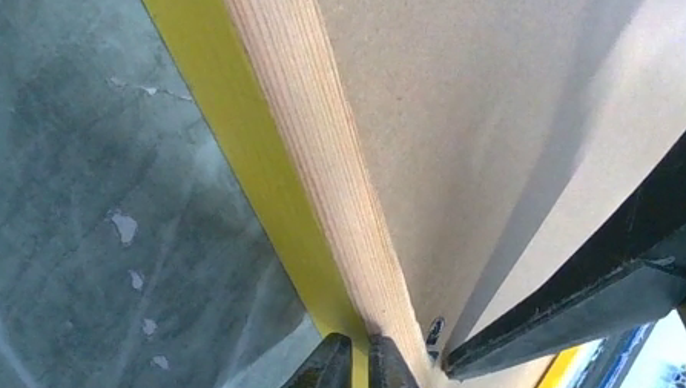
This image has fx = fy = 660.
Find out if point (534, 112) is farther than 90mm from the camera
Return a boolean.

true

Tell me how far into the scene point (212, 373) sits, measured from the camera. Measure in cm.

Depth: 13.6cm.

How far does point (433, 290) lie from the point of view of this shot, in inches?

About 7.1in from the camera.

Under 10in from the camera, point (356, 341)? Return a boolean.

true

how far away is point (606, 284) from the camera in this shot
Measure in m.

Around 0.165m.

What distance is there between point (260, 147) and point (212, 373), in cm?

Best guess: 5.3cm.

